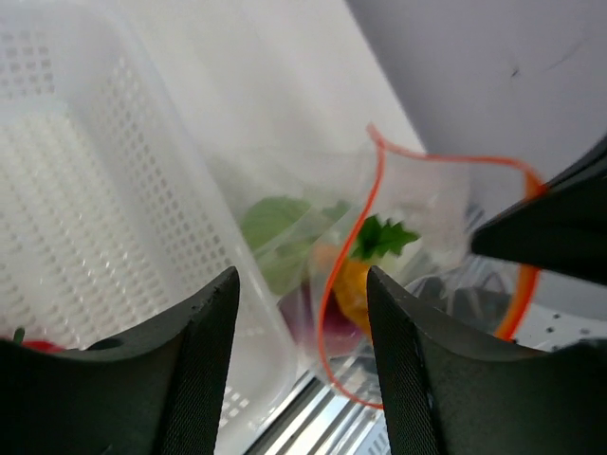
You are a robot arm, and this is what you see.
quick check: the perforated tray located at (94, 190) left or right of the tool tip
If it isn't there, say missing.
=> left
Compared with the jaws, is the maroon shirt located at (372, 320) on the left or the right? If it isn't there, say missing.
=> missing
